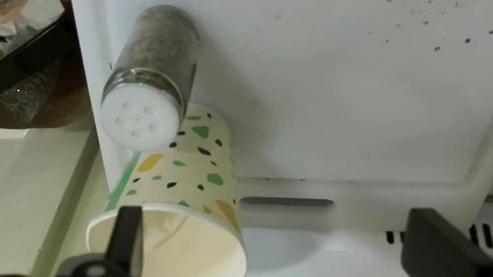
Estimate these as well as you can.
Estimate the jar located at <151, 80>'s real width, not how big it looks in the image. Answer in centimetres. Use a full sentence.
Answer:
The span of the jar located at <151, 80> from edge to edge is 4.1 cm.
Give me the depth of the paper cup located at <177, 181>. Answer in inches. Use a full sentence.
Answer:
From where the picture was taken, the paper cup located at <177, 181> is about 10.2 in away.
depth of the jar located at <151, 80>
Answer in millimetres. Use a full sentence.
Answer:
The jar located at <151, 80> is at a depth of 228 mm.
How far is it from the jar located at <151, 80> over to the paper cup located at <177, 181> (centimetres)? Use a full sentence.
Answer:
Between the jar located at <151, 80> and the paper cup located at <177, 181>, the distance is 5.9 cm.
